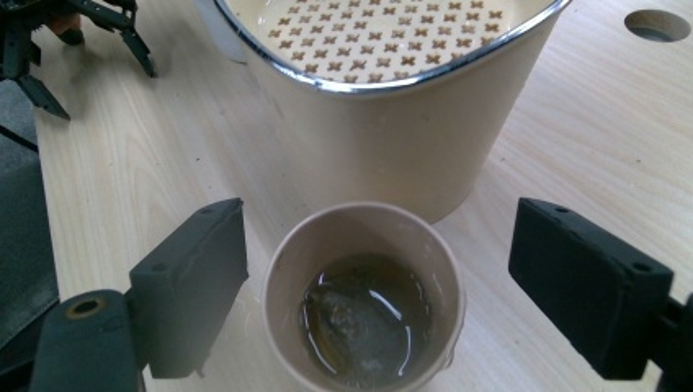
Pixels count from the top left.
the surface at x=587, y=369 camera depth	17.9 centimeters
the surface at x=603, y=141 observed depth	25.2 centimeters
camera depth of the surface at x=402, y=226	15.0 centimeters
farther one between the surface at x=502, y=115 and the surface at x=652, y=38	the surface at x=652, y=38
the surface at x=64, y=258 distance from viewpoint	24.3 centimeters
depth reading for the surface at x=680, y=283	19.7 centimeters
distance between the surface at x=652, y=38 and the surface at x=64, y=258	51.7 centimeters
